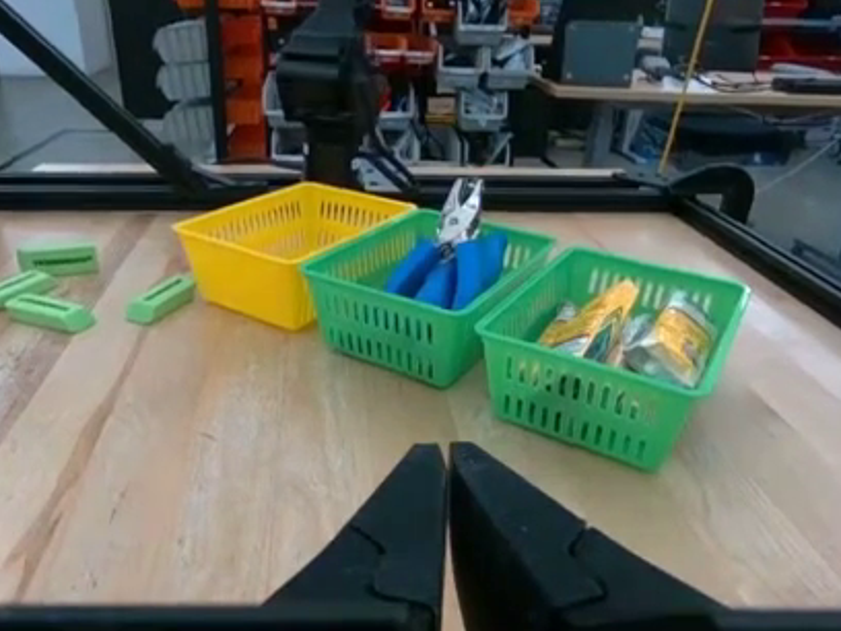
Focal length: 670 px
Input: With respect to the yellow basket @ column 254, row 281, what is the relative position of the end green basket @ column 596, row 405 along the camera's left/right, up/down and forward/back axes? Use cm. Use signs: + is right and up and forward.
Output: [18.7, -7.3, -12.0]
Input: Find the yellow basket @ column 254, row 281 in the image. Is the yellow packet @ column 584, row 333 to the right or left of it?
Output: right
Input: Suppose the fingers open to 7cm. Is the end green basket @ column 596, row 405 too wide to slip between them? Reply YES or NO.
Output: YES
